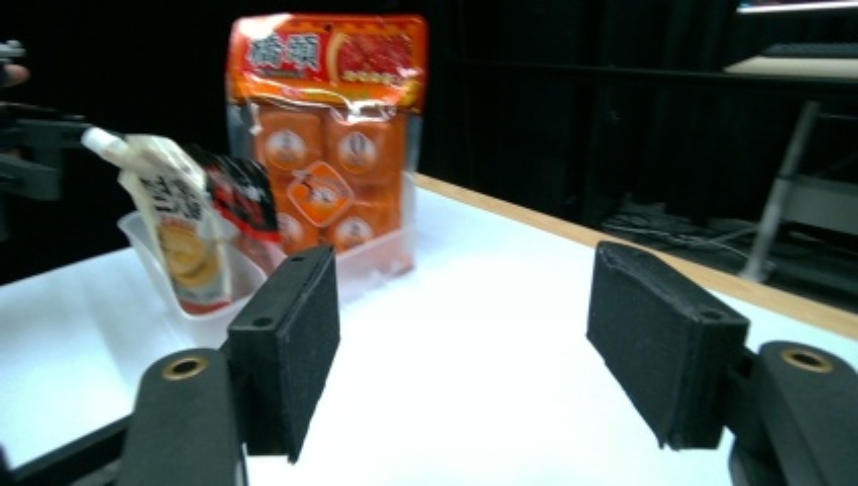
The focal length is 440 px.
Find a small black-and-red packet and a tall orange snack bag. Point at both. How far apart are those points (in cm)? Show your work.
Small black-and-red packet: at (241, 199), depth ≈ 34.0 cm
Tall orange snack bag: at (330, 130), depth ≈ 41.2 cm
Gap in the image plane ≈ 9.0 cm
Depth gap = 41.2 - 34.0 = 7.2 cm
Straight-line distance = sqrt(gap in the image plane^2 + depth gap^2) = sqrt(9.0^2 + 7.2^2) = 11.5 cm
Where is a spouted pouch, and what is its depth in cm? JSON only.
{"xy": [177, 233], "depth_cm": 33.1}
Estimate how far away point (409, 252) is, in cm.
43.4
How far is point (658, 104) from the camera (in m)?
1.960
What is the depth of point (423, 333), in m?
0.360
